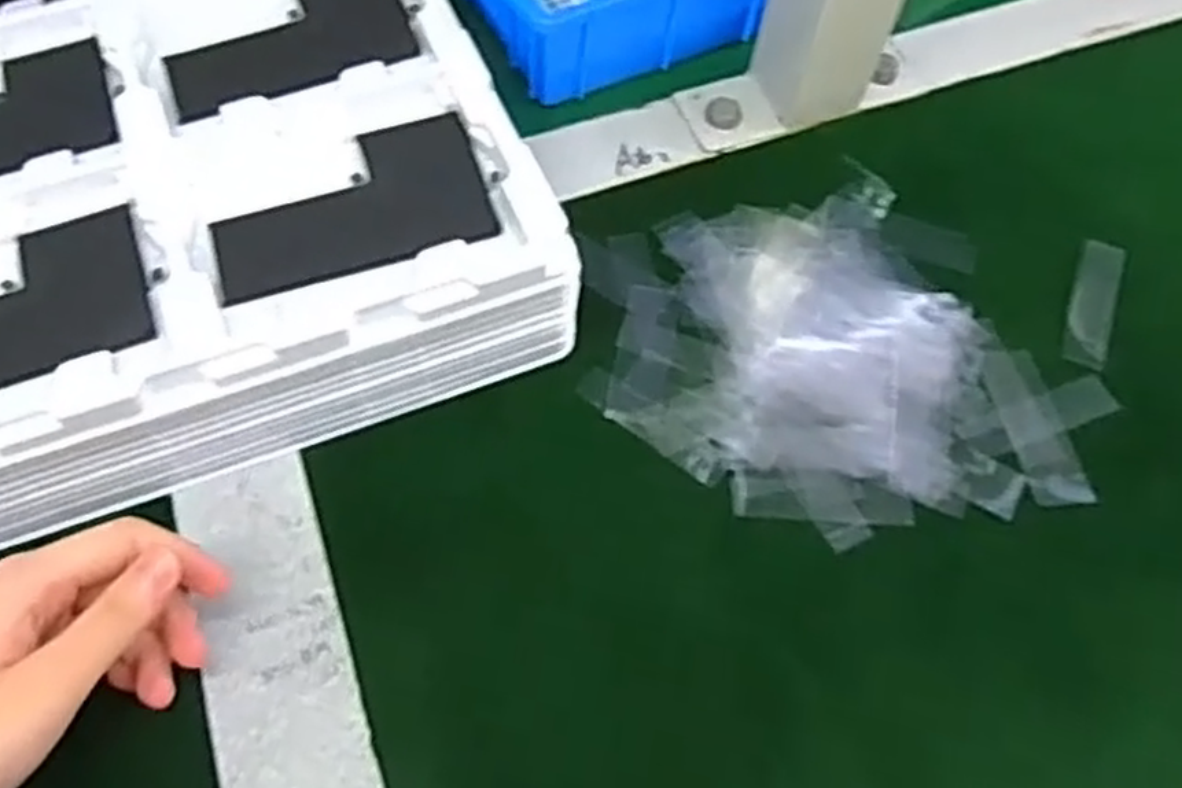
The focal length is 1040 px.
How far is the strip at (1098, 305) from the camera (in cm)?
42.8
